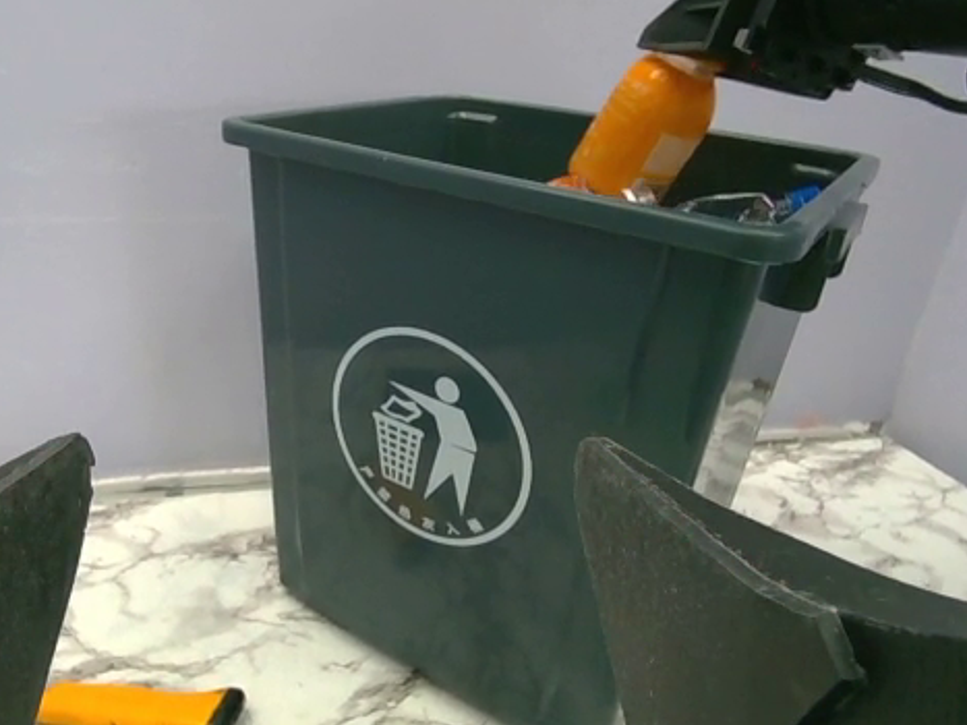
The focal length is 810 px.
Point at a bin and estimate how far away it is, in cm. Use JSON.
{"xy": [471, 317], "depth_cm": 40.2}
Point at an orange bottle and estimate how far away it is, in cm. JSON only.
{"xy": [655, 121], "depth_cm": 43.6}
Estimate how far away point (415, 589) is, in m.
0.503
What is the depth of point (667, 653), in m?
0.104
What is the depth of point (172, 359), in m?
0.716
